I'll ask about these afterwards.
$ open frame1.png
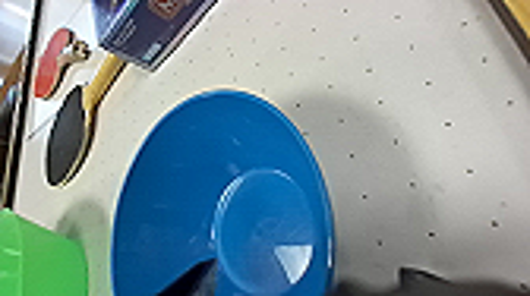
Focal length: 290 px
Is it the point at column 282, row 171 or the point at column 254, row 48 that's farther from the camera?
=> The point at column 254, row 48.
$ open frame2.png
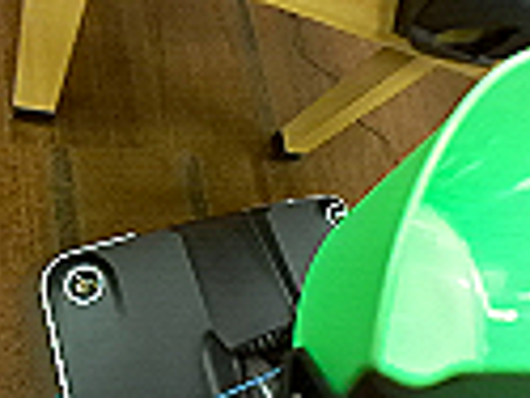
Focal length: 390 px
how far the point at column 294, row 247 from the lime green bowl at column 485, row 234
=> 59.2 cm.
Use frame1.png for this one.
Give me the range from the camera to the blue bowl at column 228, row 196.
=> 20.4 cm.
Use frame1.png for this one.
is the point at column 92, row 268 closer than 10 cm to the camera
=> No.
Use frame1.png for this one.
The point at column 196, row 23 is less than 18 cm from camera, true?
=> No.
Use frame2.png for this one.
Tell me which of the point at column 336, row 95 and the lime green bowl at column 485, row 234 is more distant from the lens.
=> The point at column 336, row 95.
